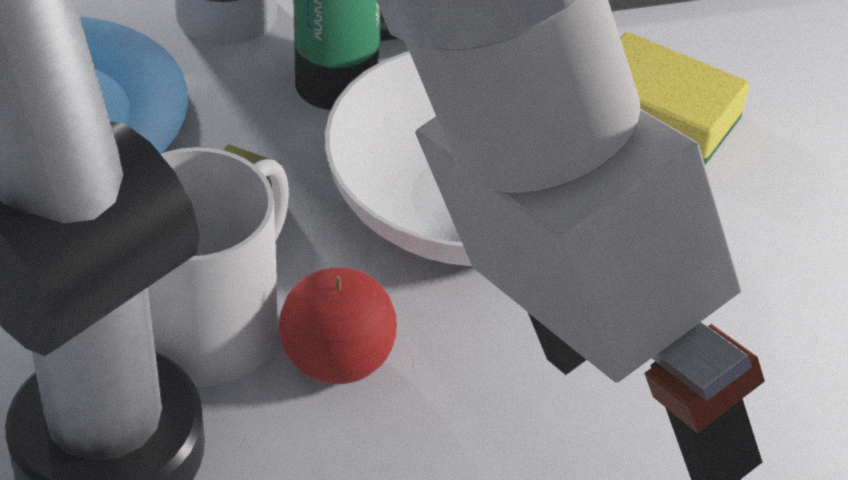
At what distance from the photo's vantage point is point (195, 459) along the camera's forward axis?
0.968 m

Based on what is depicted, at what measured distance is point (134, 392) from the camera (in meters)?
0.916

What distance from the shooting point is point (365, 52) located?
3.856ft

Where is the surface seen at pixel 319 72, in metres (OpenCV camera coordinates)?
(-0.073, -0.117, 1.180)

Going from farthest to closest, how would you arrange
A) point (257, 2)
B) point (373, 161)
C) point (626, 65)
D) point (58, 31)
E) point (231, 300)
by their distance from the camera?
1. point (257, 2)
2. point (373, 161)
3. point (231, 300)
4. point (58, 31)
5. point (626, 65)

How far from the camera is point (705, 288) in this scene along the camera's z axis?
0.511 m

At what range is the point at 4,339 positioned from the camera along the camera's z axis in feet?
3.431

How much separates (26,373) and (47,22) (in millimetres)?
328

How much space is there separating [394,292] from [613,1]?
0.334m

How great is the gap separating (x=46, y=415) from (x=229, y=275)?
0.418ft

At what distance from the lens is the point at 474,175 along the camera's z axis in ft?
1.624

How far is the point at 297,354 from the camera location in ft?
3.278

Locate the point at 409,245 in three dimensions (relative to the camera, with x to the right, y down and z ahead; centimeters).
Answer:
(-0.9, 0.3, 105.5)

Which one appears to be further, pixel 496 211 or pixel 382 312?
pixel 382 312

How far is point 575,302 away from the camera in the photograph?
0.496 metres

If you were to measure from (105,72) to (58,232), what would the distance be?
423 mm

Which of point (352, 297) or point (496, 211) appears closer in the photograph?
point (496, 211)

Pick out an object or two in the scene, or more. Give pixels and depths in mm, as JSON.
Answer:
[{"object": "mug", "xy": [231, 286], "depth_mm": 971}]
